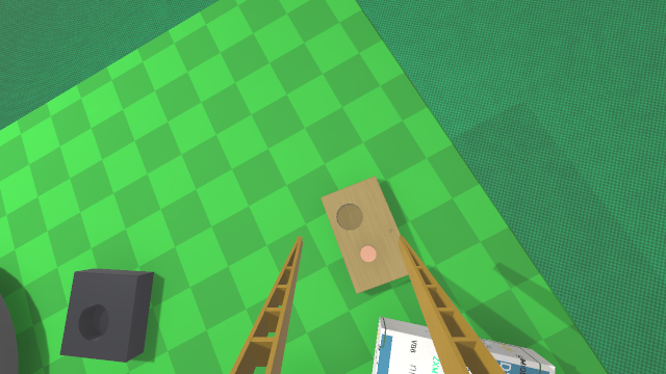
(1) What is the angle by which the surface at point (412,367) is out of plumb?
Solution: 90 deg
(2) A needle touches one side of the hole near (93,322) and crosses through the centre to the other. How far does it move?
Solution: 0.033m
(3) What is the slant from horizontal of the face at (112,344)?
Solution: 0 deg
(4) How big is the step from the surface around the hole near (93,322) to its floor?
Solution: 0.013m
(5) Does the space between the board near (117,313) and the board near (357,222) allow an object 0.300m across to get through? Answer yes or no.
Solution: no
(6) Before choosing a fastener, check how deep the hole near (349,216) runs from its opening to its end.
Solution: 0.011m
